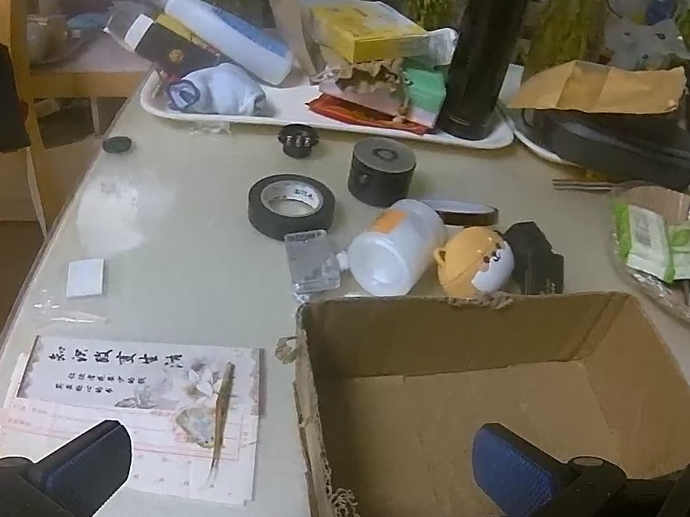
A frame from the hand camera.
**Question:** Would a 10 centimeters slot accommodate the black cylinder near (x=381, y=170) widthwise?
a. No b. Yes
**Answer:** b

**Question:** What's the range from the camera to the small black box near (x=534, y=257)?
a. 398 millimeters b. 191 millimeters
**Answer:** a

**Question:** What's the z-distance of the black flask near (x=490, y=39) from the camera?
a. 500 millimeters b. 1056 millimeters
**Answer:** a

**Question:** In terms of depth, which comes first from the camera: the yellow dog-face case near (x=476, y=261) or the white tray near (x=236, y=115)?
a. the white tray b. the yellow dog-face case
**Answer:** b

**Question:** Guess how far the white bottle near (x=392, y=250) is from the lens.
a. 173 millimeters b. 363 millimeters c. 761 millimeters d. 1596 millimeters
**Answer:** b

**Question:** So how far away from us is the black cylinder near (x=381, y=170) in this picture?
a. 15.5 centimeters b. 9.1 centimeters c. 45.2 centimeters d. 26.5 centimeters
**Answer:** c

